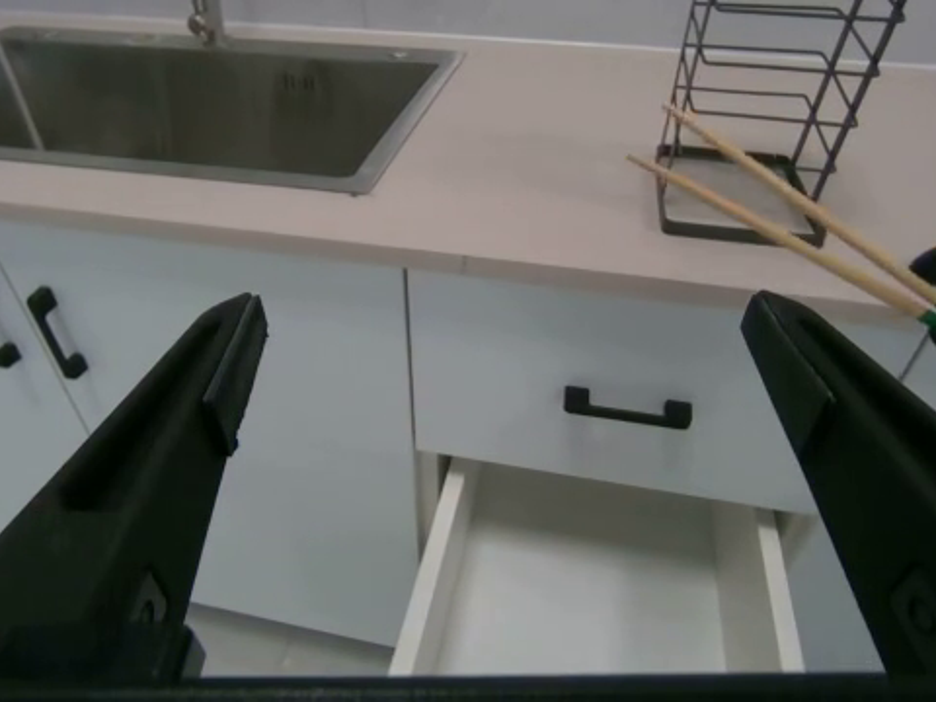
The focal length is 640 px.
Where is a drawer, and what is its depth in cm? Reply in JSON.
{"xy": [587, 576], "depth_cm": 71.8}
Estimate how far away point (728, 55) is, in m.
0.89
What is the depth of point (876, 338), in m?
0.45
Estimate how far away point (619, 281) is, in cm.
44.7
